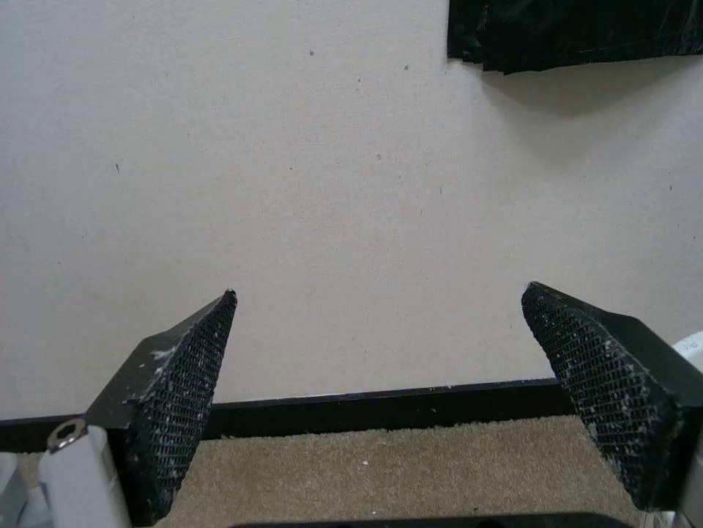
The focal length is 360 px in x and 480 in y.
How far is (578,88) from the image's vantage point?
40.9 centimetres

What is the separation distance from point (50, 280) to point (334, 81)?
468 millimetres

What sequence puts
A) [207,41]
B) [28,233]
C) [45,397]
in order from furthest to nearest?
[45,397]
[28,233]
[207,41]

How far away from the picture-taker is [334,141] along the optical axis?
44.1 cm

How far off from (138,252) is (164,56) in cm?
20.5

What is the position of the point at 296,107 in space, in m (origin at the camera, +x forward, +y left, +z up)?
(0.429, 0.066, 0.144)

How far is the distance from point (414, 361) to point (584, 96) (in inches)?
13.25

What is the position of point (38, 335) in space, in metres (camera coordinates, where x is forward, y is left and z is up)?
(0.548, 0.487, -0.080)

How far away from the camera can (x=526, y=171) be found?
1.458ft

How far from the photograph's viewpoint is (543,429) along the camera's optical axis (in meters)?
0.543

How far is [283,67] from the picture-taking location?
0.414 meters

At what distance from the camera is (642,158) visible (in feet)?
1.419

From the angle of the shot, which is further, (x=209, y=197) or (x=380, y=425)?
(x=380, y=425)

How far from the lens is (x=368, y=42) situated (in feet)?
1.321

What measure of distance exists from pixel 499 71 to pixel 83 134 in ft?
1.683

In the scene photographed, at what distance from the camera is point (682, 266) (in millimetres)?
477

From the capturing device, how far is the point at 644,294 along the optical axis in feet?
1.620

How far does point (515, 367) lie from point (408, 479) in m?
0.205

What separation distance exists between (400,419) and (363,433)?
0.198ft

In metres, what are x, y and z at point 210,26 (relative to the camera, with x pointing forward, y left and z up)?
(0.402, 0.160, 0.205)

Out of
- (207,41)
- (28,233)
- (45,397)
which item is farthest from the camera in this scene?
(45,397)

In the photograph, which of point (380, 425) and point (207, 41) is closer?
point (207, 41)

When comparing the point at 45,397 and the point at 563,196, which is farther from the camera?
the point at 45,397
